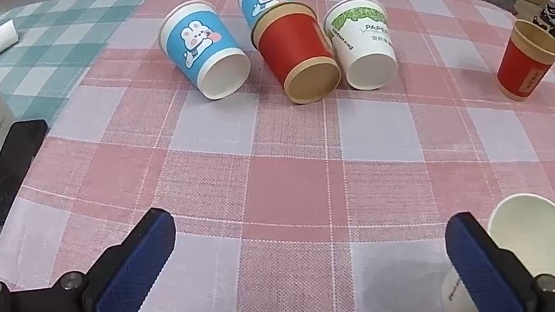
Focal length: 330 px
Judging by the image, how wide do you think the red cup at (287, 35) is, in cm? ~6.0 centimetres.
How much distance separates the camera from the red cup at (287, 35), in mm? ~299 millimetres.
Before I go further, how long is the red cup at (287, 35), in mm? ~103 millimetres.
